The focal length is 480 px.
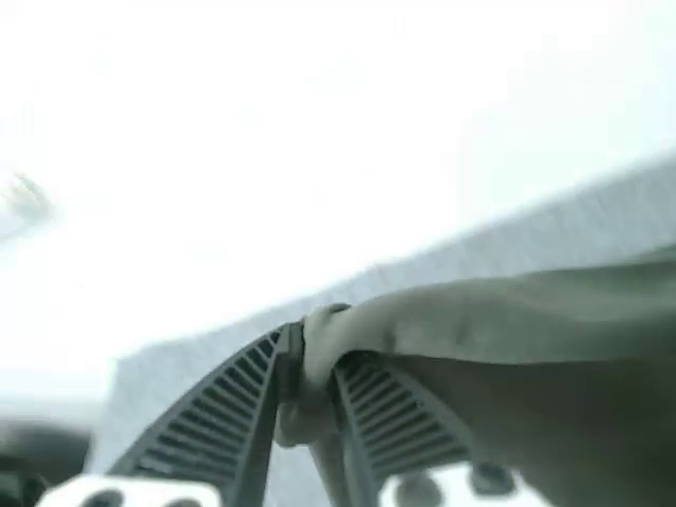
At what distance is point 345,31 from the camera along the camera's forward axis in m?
0.371

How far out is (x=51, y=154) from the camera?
431 millimetres

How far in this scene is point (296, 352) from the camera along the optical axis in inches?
4.78

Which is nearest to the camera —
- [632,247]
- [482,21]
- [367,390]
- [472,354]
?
[367,390]

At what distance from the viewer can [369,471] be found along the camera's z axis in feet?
0.265

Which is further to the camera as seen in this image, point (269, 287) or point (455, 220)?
point (269, 287)

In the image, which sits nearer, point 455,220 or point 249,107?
point 249,107

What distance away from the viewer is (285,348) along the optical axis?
120 millimetres

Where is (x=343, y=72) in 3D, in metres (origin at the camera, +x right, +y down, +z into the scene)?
(0.006, -0.150, 0.394)

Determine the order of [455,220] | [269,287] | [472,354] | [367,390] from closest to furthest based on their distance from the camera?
[367,390], [472,354], [455,220], [269,287]

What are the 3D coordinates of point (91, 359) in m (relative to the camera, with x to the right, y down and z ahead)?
(-0.338, 0.145, 0.659)

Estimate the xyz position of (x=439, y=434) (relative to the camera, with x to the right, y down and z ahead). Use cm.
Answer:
(1.9, 3.4, 8.9)

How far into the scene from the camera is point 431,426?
0.302ft

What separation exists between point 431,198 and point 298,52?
0.206 meters

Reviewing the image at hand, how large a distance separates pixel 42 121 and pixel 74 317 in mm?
279

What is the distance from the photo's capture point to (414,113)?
16.82 inches

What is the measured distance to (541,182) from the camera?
49.3 cm

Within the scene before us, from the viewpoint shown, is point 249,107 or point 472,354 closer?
point 472,354

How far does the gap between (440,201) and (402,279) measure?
0.308 feet

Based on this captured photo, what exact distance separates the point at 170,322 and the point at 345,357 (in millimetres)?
543

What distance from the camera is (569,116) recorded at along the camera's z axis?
0.443 m

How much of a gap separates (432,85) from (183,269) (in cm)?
33.7

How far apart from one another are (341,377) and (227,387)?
0.086 ft
